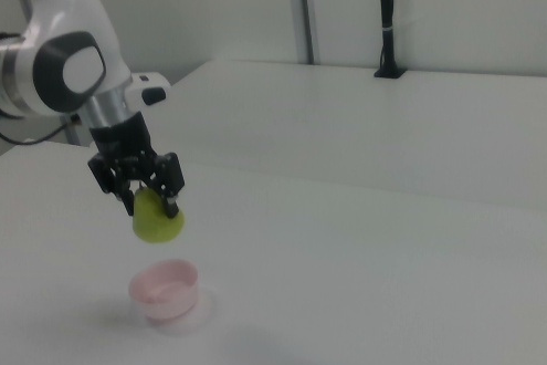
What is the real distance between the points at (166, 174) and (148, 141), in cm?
5.4
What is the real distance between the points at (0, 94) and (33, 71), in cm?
6.2
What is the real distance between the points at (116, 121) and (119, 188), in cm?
14.1
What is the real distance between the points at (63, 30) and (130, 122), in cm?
16.3
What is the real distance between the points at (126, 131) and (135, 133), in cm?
1.4
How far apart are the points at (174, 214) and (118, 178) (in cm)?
9.6
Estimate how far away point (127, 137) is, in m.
0.924
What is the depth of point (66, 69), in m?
0.780
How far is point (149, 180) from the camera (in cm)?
97.0
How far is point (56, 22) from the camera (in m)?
0.797
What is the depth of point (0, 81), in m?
0.782
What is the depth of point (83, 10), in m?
0.823
